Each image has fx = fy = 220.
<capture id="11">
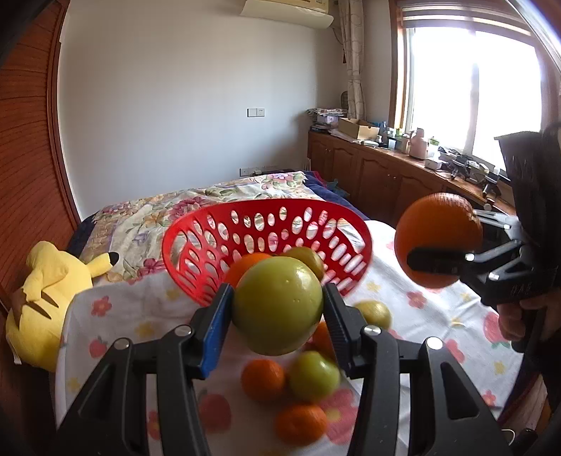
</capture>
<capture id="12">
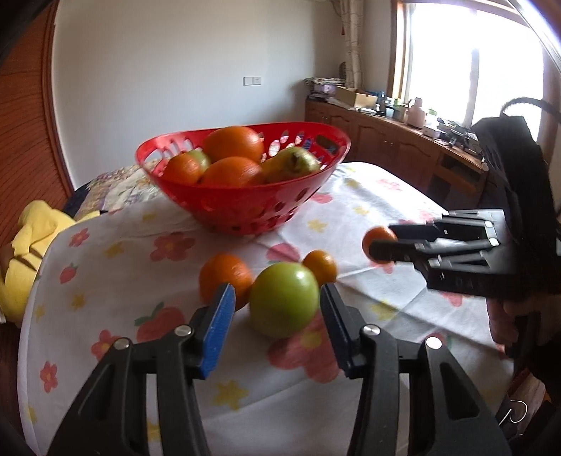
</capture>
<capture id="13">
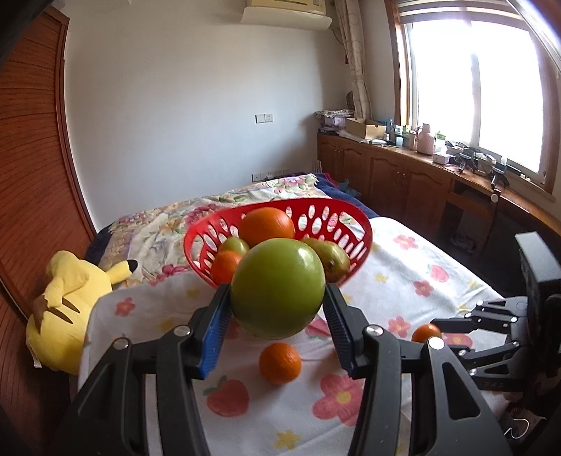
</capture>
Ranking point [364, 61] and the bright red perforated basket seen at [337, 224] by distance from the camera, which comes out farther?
point [364, 61]
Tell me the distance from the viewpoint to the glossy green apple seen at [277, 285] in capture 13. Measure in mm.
90 mm
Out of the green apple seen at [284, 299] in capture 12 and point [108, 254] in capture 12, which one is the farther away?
point [108, 254] in capture 12
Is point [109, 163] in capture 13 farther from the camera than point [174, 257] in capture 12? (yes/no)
yes
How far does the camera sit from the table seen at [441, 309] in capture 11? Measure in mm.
251 mm
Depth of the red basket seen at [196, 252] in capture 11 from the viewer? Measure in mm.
276 mm
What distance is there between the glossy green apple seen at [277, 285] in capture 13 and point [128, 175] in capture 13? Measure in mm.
2120 mm
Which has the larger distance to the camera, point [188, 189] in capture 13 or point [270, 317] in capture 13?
point [188, 189] in capture 13
